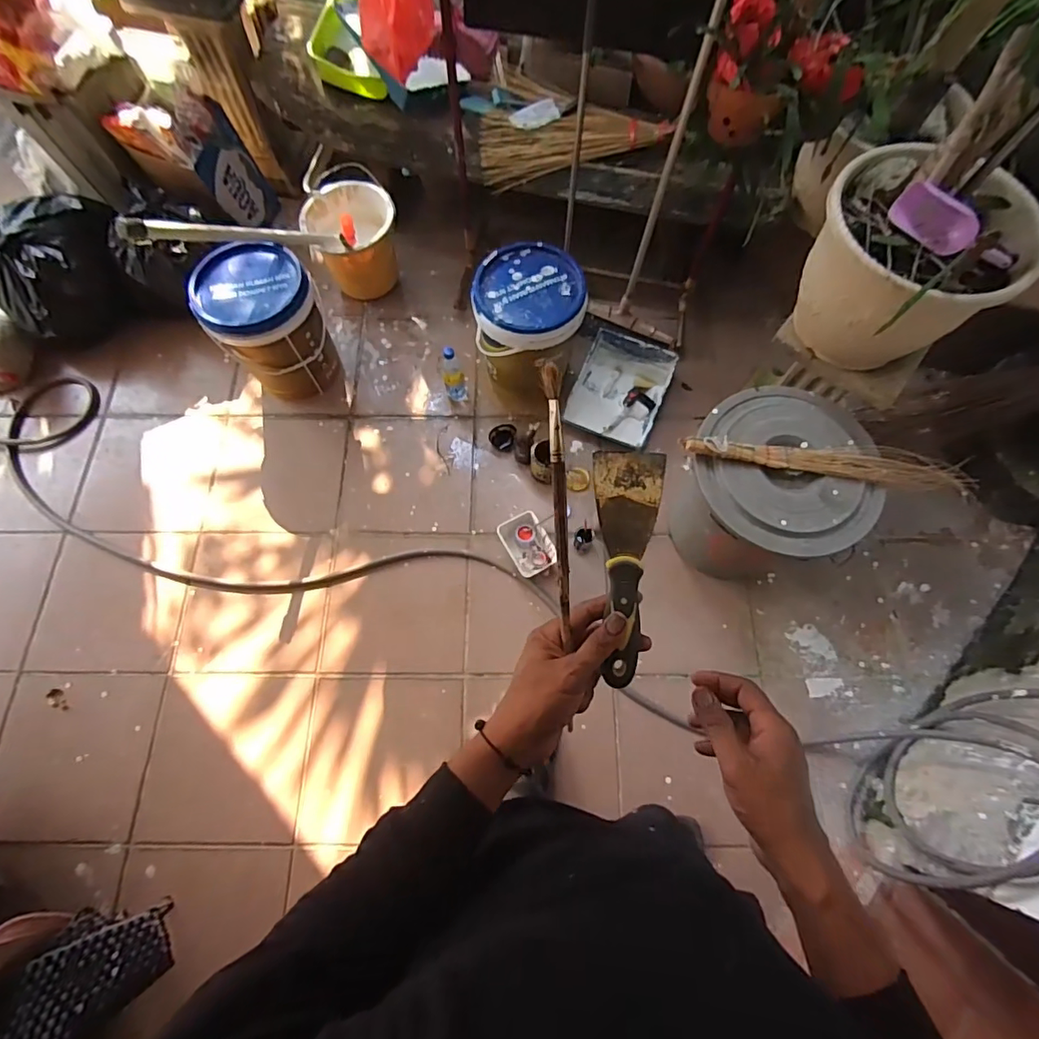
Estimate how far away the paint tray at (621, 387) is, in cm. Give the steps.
Edges: (639, 340), (600, 437)
True span across the view ≈ 33.3 cm
Apparent span = √((639 − 600)² + (437 − 340)²) = 105 px
Focal length ≈ 520 px
Depth = focal length × true span ÷ apparent span = 520 × 33.3 ÷ 105 = 164.9 cm
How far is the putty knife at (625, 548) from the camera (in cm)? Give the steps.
Edges: (622, 450), (622, 690)
True span across the view ≈ 20.2 cm
Apparent span = 690 − 450 = 240 px
Depth = focal length × true span ÷ apparent span = 520 × 20.2 ÷ 240 = 43.8 cm
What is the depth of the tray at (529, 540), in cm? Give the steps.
Edges: (513, 516), (544, 573)
True span across the view ≈ 18.7 cm
Apparent span = √((544 − 513)² + (573 − 516)²) = 65 px
Depth = focal length × true span ÷ apparent span = 520 × 18.7 ÷ 65 = 149.6 cm
